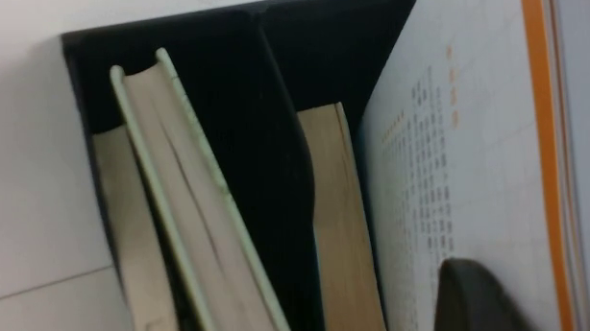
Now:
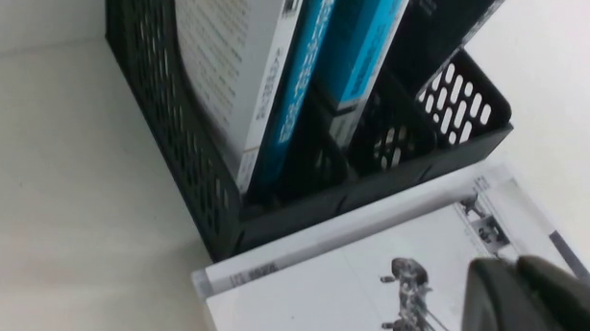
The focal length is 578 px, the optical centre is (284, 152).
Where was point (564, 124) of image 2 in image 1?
out of view
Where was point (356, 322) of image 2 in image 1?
out of view
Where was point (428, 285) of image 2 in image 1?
out of view
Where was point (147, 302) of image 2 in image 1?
out of view
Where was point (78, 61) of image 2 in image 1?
[79, 302]
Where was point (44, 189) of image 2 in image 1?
out of view
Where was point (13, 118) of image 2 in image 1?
out of view
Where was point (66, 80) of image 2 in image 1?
[63, 330]
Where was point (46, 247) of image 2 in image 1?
out of view
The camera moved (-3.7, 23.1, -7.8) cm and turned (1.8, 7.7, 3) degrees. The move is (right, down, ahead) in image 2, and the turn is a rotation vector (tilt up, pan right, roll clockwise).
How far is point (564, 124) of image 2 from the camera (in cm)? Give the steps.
Match in image 1: out of view, so can't triangulate
Depth by eye ≈ 63.9 cm
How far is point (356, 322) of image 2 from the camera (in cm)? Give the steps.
Match in image 1: out of view, so can't triangulate
Depth by eye ≈ 37.7 cm
